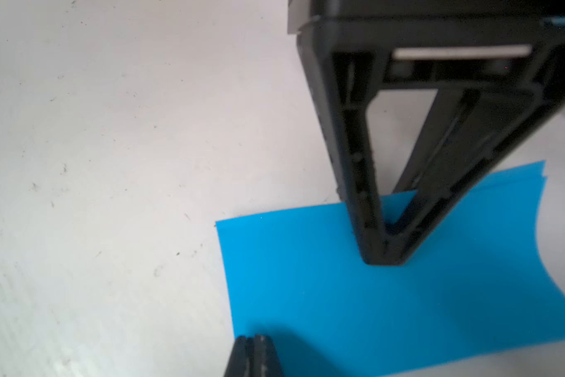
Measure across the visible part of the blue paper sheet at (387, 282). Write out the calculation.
Actual size: about 12.0 cm
Edges: (231, 311), (538, 255)
Apparent size = sqrt((538 - 231)^2 + (311 - 255)^2) = 312 px
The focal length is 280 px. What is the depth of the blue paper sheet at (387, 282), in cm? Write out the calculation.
Distance from the camera = focal length * actual size / apparent size = 280 * 12.0 / 312 = 10.8 cm
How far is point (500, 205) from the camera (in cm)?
11.6
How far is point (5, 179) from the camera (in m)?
0.147
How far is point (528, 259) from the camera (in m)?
0.107
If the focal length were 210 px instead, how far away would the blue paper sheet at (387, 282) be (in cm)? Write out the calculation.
Distance from the camera = focal length * actual size / apparent size = 210 * 12.0 / 312 = 8.1 cm
